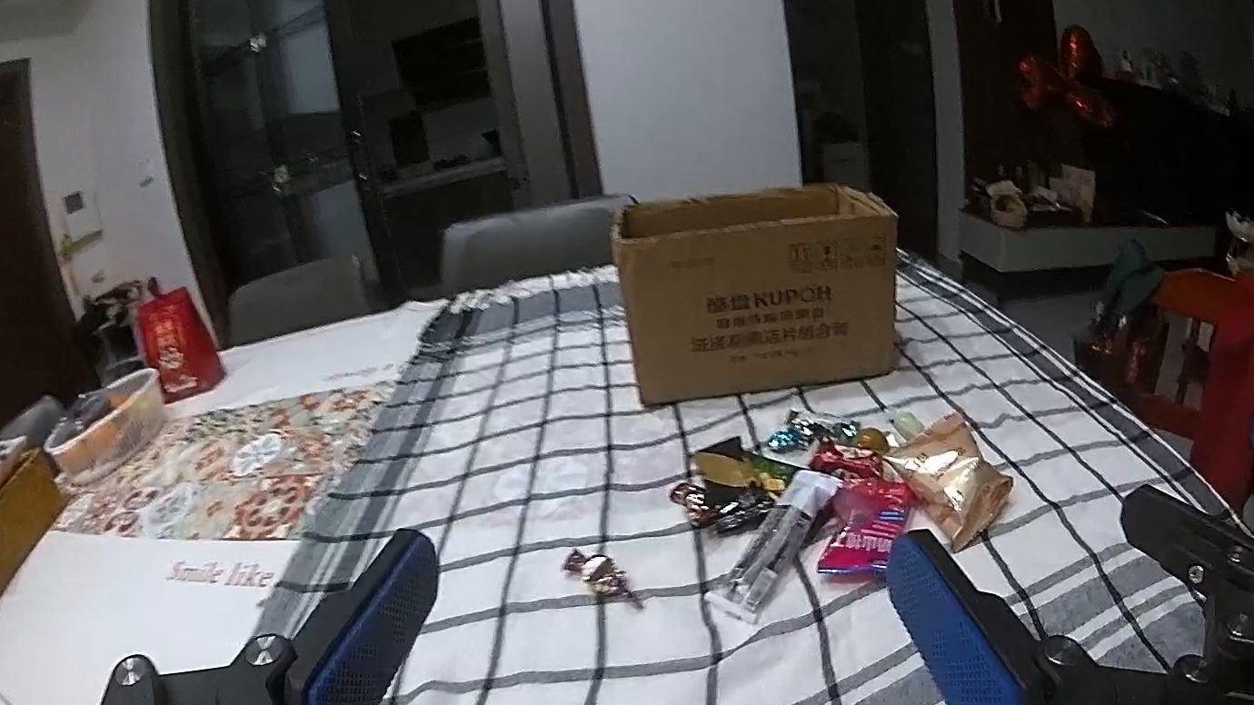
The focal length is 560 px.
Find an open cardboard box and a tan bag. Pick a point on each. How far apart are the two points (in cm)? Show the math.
Open cardboard box: pixel (756, 295), depth ~ 44.0 cm
Tan bag: pixel (947, 477), depth ~ 30.7 cm
Difference across the image ~ 16.0 cm
Depth difference = 44.0 - 30.7 = 13.3 cm
Distance = sqrt(difference across the image**2 + depth difference**2) = sqrt(16.0**2 + 13.3**2) = 20.8 cm
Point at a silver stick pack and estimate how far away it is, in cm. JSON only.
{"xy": [774, 545], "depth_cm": 30.2}
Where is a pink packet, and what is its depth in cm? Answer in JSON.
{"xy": [865, 531], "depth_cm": 29.4}
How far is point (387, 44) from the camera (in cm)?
294.6
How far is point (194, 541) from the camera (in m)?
0.376
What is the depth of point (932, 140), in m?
2.546
